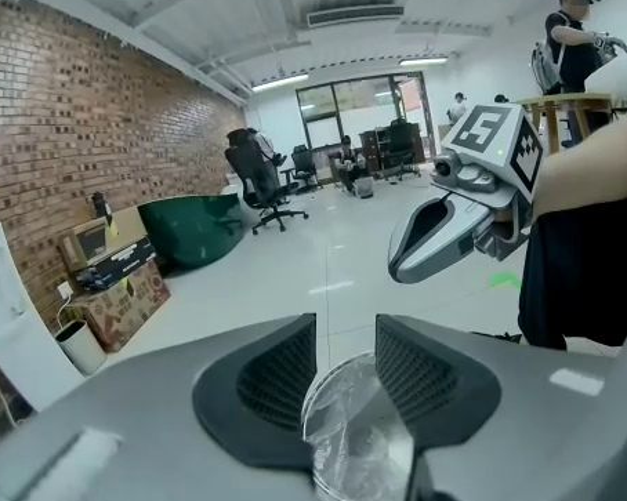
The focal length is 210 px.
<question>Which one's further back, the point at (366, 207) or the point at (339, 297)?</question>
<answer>The point at (366, 207).</answer>
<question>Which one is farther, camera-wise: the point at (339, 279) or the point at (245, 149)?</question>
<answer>The point at (245, 149).</answer>
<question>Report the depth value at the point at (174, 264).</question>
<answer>Approximately 189cm.</answer>
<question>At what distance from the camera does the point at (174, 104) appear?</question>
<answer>Approximately 205cm.</answer>
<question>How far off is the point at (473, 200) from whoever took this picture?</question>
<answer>Approximately 15cm.</answer>
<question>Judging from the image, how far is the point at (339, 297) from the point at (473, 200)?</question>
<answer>Approximately 89cm.</answer>
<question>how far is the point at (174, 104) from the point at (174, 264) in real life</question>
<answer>Approximately 199cm.</answer>
